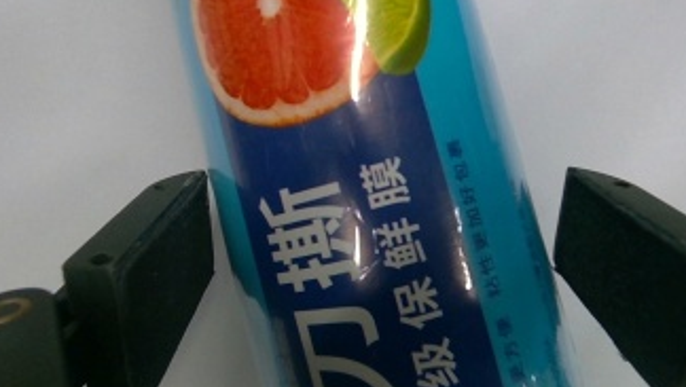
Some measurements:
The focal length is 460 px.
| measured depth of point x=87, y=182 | 0.115 metres |
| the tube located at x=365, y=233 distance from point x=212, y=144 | 0.029 metres |
